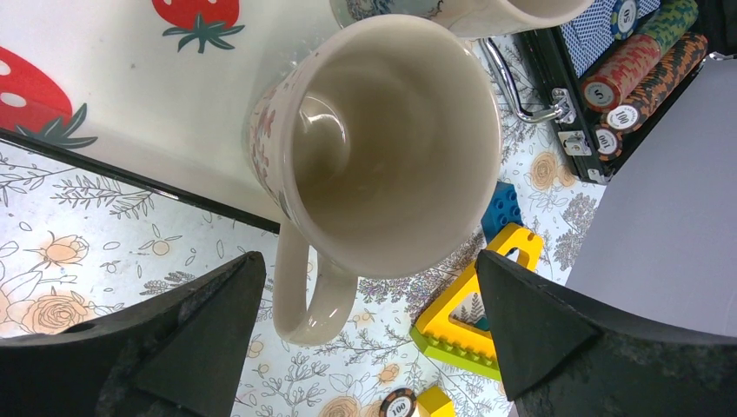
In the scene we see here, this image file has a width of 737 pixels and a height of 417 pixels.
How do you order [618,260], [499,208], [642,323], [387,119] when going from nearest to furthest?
[642,323], [387,119], [499,208], [618,260]

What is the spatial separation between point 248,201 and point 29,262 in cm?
12.0

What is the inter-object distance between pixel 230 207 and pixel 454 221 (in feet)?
0.48

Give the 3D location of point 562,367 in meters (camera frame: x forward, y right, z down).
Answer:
(0.083, 0.042, 0.035)

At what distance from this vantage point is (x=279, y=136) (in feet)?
0.35

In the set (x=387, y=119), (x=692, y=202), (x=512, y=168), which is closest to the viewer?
(x=387, y=119)

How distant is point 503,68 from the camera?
316 millimetres

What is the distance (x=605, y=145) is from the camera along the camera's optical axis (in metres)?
0.38

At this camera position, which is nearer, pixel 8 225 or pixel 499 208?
pixel 8 225

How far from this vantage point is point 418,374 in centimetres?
35.7

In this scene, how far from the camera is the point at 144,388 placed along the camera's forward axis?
7.3 cm

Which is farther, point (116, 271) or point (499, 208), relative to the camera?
point (499, 208)

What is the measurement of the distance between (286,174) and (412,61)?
0.245 feet

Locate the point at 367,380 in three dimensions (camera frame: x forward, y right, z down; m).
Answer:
(0.330, -0.004, 0.147)

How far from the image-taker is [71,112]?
0.20 m

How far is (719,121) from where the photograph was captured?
0.39 m

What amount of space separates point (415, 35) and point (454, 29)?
0.196 ft

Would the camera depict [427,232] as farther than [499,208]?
No

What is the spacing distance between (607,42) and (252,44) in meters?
0.32

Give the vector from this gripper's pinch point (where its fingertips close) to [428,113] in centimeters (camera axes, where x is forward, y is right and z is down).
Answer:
(1.6, 2.6, -6.2)

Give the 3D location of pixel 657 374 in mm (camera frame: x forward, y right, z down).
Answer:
(55, 42, 24)

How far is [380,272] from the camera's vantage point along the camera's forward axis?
0.13 metres

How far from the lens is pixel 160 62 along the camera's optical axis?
0.21 metres

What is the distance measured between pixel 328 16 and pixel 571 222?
0.34 metres

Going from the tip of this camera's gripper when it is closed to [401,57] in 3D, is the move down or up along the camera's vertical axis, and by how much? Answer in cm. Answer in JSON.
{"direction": "up", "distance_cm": 7.9}

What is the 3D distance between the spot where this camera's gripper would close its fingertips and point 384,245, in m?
0.008

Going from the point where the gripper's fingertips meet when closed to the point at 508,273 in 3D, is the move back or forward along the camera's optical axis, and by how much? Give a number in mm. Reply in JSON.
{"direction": "back", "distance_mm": 34}
